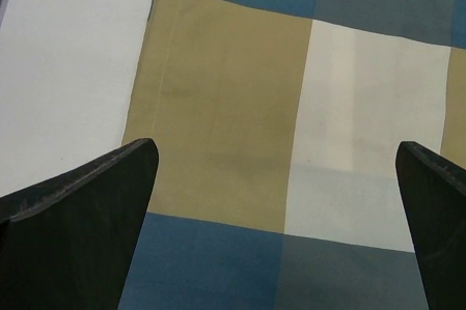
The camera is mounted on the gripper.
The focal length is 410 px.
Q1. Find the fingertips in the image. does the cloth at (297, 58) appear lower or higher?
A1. higher

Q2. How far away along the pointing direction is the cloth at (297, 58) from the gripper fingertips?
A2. 18.4 centimetres

